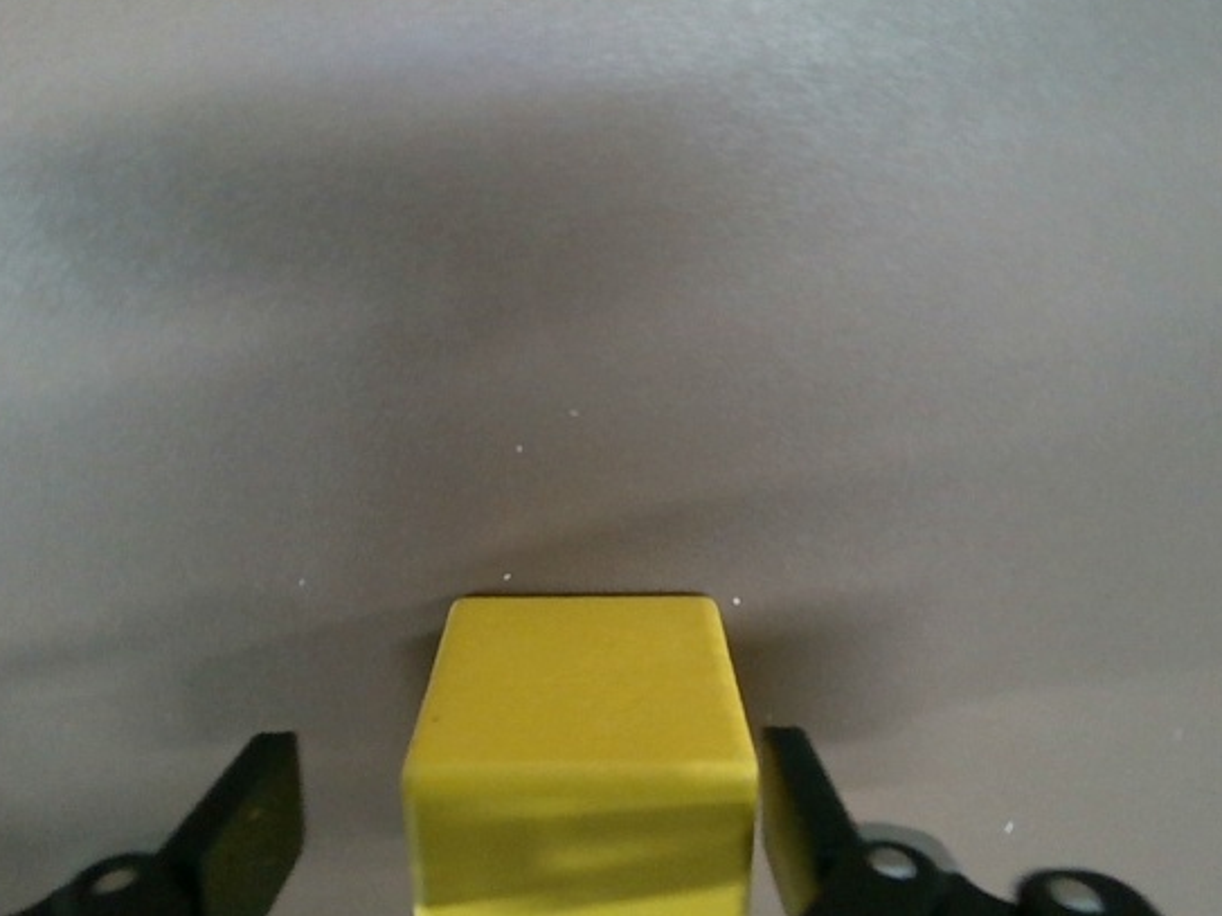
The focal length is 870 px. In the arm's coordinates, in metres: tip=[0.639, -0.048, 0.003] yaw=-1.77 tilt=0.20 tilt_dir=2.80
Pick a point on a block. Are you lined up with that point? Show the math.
Block: pixel (577, 759)
Going straight down, the gripper lands at: (531, 754)
Offset right in the image ≈ 0.010 m
Offset up in the image ≈ 0.020 m
Image right, in the arm's axes = (cos(yaw), sin(yaw)) = (cos(-1.77), sin(-1.77)) = (-0.198, -0.980)
Image up, in the arm's axes = (-sin(yaw), cos(yaw)) = (0.980, -0.198)
Move = offset right * image right + offset up * image up = 0.010 * (-0.198, -0.980) + 0.020 * (0.980, -0.198) = (0.018, -0.014) m
New position = tip + move = (0.639, -0.048) + (0.018, -0.014) = (0.657, -0.062) m
Length of the move = sqrt(0.018^2 + (-0.014)^2) = 0.023 m
Lined up (within 0.02 m)? 0.023 >= 0.02, so no
